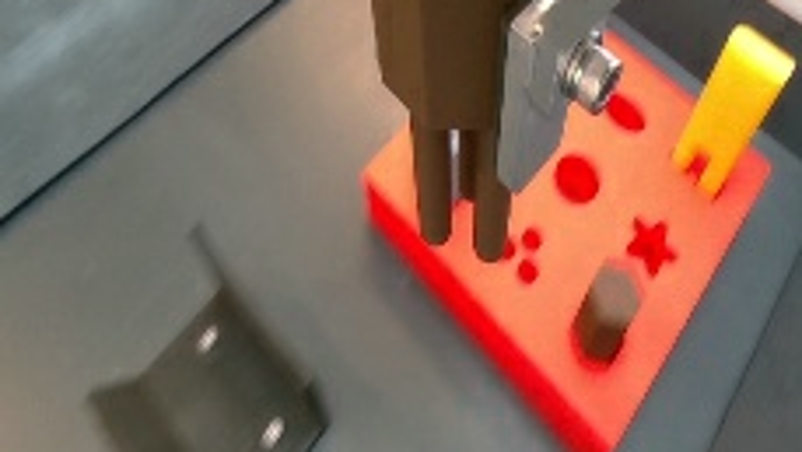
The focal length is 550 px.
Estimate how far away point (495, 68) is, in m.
0.131
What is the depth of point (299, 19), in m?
0.553
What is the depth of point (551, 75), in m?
0.113
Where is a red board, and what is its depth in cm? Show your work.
Position in the image: (611, 187)
Endpoints: (471, 327), (691, 106)
Size in pixels = √((691 - 471)² + (327 - 106)²) = 312 px
Real size ≈ 23.2 cm
Distance from the camera = focal length × real size / size in pixels = 550 × 23.2 / 312 = 40.9 cm
